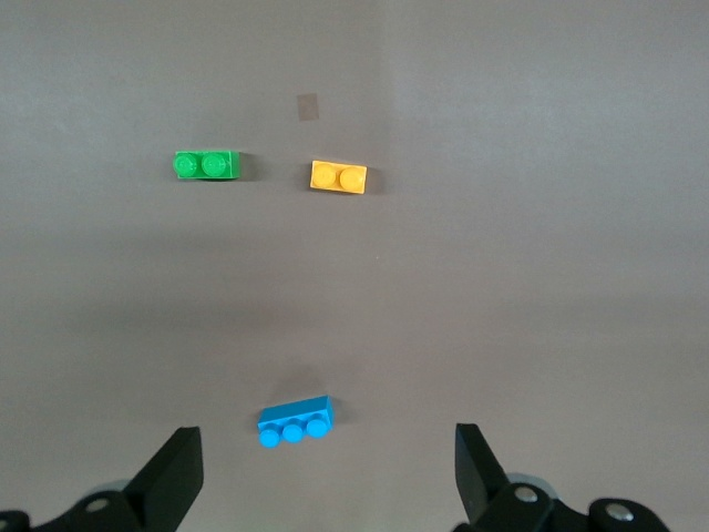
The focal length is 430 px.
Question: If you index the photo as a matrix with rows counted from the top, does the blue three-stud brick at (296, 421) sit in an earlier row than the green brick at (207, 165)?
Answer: no

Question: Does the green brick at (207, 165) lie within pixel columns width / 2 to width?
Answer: no

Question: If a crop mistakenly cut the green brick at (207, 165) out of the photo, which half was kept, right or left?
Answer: right

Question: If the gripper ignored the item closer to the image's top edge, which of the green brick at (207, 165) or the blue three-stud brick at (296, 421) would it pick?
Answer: the blue three-stud brick

